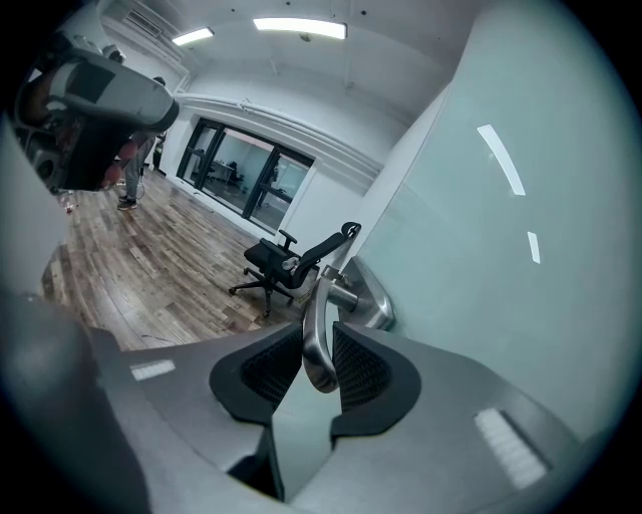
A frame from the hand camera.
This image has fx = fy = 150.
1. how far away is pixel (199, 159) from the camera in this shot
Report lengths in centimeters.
265.2 centimeters
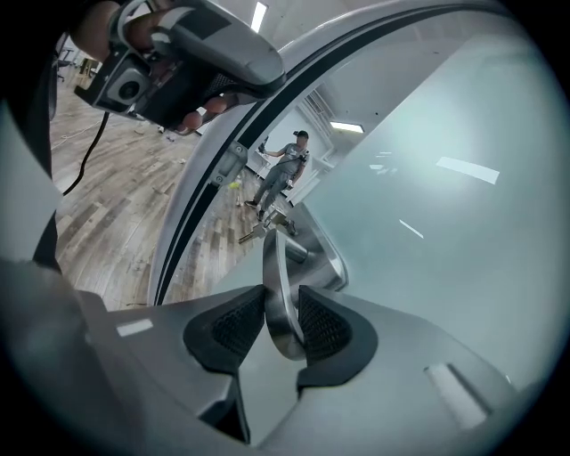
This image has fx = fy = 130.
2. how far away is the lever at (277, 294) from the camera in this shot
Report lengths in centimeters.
9.6 centimeters
